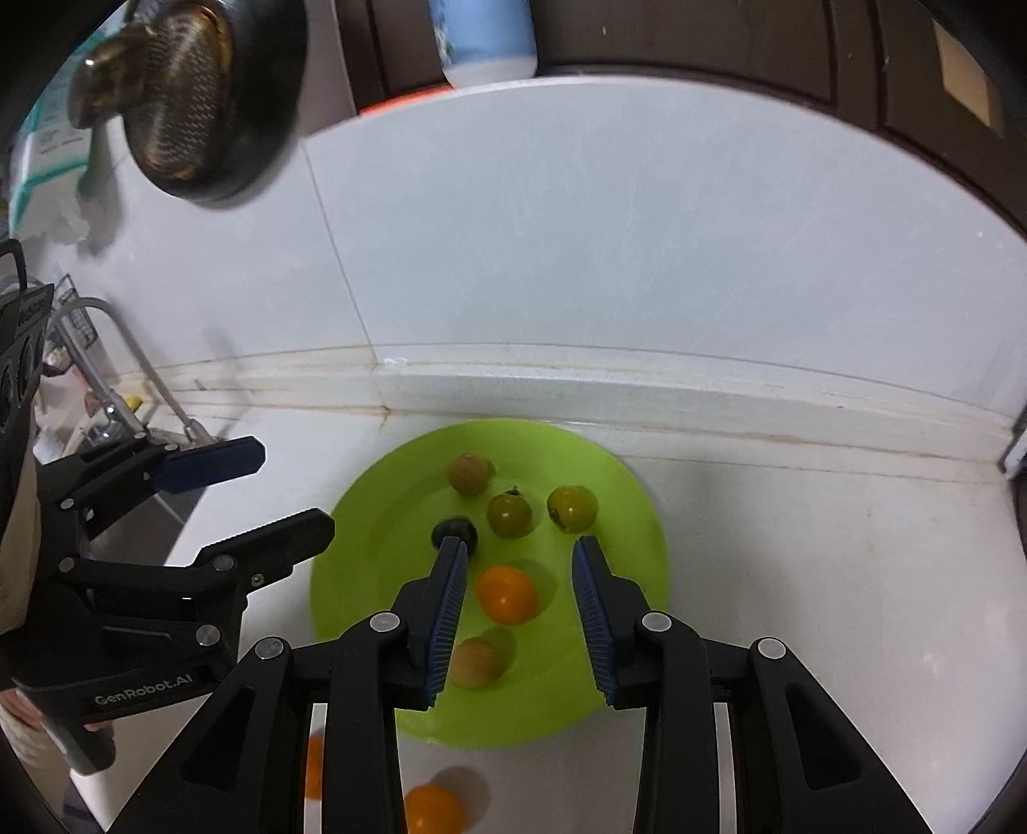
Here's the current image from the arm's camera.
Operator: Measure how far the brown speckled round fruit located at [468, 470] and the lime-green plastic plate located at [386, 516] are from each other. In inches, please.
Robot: 2.6 in.
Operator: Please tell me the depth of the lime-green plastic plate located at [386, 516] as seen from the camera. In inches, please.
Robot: 10.0 in.
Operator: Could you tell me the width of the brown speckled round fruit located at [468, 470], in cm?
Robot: 2.7 cm.
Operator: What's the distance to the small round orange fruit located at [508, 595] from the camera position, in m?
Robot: 0.191 m.
